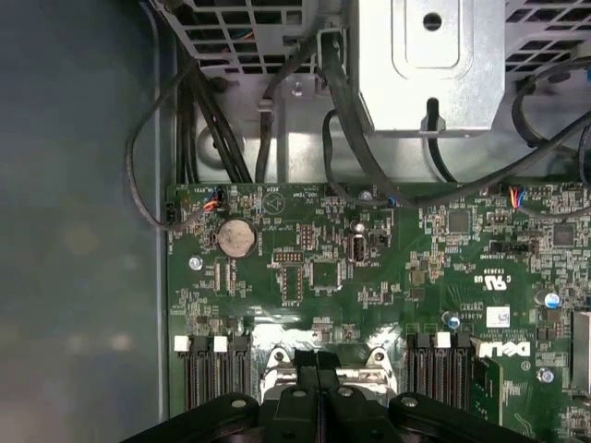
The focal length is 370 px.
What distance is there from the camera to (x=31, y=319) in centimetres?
10.7

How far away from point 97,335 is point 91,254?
0.03m

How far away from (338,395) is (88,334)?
9.4 centimetres

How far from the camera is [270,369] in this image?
0.662 feet

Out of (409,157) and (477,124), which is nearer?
(477,124)

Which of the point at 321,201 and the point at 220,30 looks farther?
the point at 321,201

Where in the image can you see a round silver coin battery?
(235, 239)

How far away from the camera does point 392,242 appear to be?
8.04 inches

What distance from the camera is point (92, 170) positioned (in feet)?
0.46

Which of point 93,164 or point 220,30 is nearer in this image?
point 93,164

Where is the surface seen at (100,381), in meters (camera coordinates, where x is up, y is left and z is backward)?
(-0.061, 0.077, -0.143)

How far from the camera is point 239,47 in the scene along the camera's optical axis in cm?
17.7

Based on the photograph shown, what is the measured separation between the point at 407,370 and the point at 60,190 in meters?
0.19

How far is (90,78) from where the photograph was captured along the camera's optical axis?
0.451ft

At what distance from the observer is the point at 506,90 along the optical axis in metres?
0.22

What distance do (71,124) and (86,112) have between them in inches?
0.43

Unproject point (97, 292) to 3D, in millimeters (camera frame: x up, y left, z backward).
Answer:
(-26, 77, -142)

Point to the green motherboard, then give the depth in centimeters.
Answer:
[370, 267], 20.5 centimeters

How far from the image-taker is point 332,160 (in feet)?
0.71
